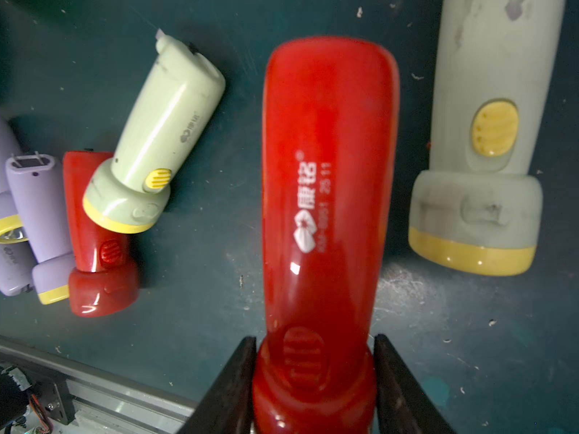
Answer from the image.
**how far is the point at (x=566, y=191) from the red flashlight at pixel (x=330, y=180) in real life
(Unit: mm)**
122

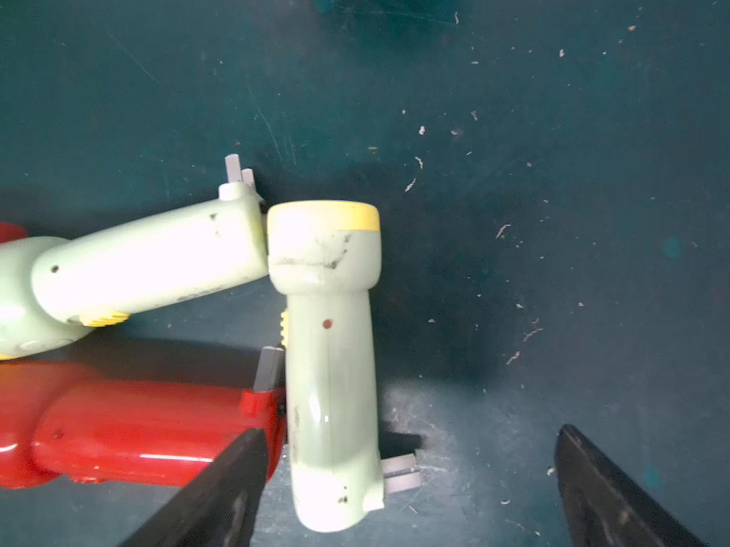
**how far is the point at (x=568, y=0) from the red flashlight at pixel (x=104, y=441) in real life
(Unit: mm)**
282

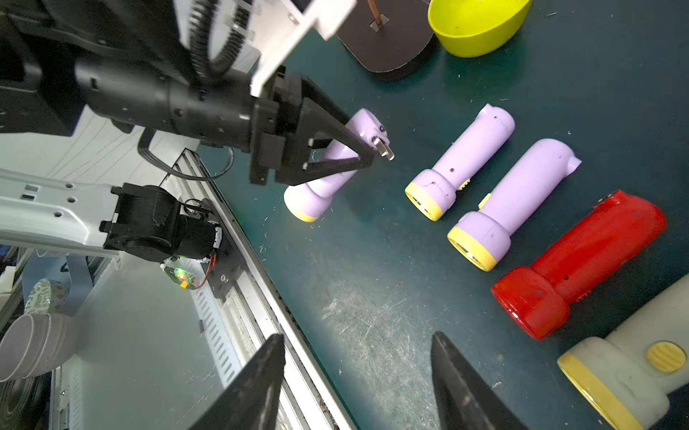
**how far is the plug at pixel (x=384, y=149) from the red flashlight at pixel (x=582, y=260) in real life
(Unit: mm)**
173

